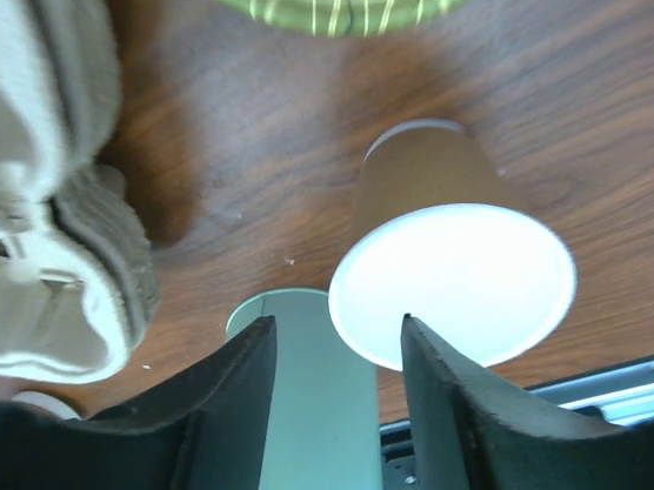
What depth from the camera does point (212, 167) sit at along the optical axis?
0.245m

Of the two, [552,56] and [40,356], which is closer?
[552,56]

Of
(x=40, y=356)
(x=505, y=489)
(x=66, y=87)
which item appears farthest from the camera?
(x=40, y=356)

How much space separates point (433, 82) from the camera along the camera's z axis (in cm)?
21.2

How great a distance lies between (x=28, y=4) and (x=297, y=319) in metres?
0.198

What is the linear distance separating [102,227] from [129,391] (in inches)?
9.73

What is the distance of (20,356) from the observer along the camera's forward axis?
233 mm

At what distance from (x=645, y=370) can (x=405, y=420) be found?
0.657 feet

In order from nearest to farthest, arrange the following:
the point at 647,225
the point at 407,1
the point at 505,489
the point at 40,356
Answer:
the point at 505,489 → the point at 407,1 → the point at 40,356 → the point at 647,225

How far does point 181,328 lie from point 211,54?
0.650ft

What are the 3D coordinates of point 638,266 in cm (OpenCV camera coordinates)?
(19.4, 1.3, 27.9)

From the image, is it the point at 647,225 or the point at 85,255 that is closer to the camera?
the point at 85,255

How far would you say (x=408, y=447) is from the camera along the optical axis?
0.434 meters

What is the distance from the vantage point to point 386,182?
182 mm

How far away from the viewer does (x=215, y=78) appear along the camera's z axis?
8.44 inches

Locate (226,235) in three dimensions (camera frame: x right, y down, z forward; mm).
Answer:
(-59, -5, 274)

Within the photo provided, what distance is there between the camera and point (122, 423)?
0.202ft

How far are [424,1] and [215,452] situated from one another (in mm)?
166

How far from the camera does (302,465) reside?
215 mm

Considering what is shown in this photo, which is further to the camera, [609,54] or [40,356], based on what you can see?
[40,356]

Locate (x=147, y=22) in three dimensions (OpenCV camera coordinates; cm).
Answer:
(-7.6, -9.4, 20.0)

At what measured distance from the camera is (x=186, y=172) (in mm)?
247

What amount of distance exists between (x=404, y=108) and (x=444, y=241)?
93 mm
